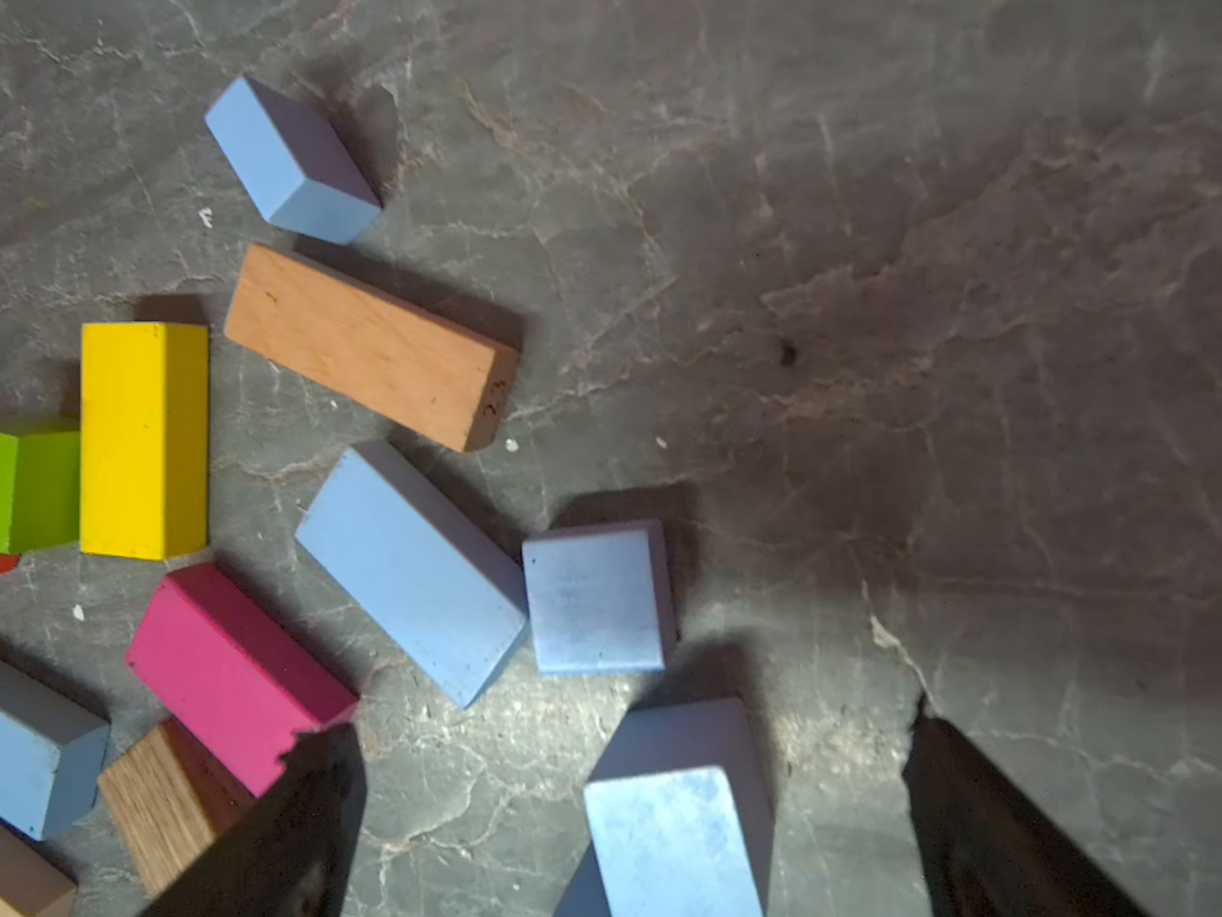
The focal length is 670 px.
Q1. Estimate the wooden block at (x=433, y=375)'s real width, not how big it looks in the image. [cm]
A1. 2.5 cm.

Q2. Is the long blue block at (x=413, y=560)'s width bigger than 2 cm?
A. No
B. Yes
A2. B.

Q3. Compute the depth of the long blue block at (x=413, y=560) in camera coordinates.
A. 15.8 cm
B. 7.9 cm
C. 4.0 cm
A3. A.

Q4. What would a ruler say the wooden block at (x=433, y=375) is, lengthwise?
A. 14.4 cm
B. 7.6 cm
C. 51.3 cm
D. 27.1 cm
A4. B.

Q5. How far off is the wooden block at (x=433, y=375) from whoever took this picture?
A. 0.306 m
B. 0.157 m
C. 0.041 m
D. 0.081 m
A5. B.

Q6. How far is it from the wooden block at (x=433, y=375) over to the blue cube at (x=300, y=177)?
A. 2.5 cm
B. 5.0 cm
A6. B.

